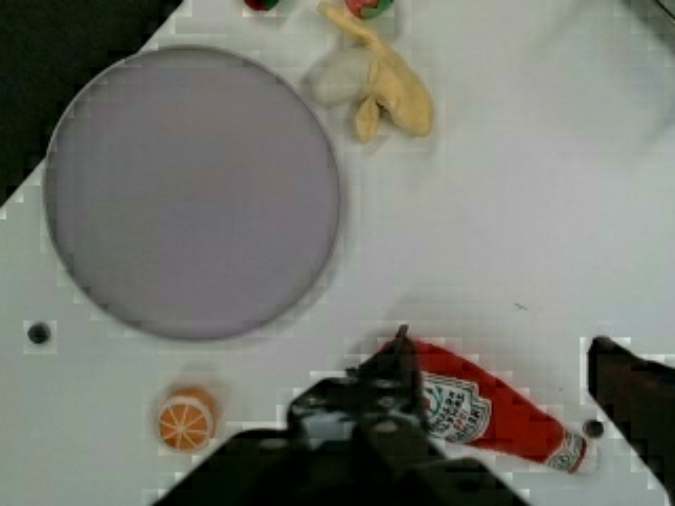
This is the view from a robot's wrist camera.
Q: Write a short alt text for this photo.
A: Robot gripper above assorted items on a white table
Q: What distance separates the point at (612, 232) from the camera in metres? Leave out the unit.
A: 0.556
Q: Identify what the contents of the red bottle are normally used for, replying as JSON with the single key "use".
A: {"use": "adding flavour to food as a condiment"}
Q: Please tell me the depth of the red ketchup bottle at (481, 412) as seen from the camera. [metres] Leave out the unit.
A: 0.544
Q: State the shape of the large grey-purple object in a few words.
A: Flat and round, like a disc
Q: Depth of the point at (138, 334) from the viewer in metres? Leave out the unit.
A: 0.580
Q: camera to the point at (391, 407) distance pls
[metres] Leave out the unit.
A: 0.121
